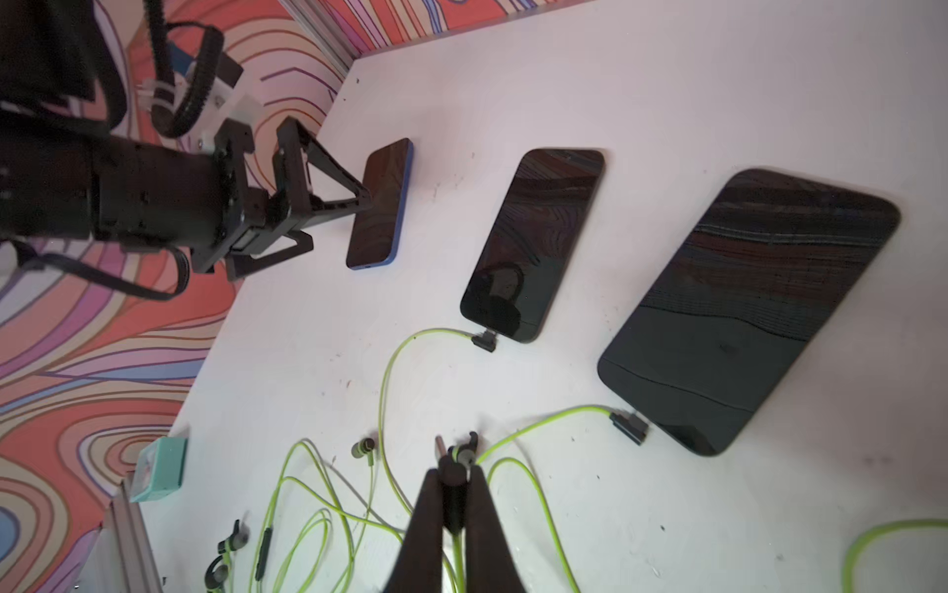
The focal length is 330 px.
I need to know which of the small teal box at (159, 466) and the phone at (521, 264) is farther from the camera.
The small teal box
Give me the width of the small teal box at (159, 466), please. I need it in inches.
2.4 in
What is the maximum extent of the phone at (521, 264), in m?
0.149 m
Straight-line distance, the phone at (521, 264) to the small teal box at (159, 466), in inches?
19.4 in
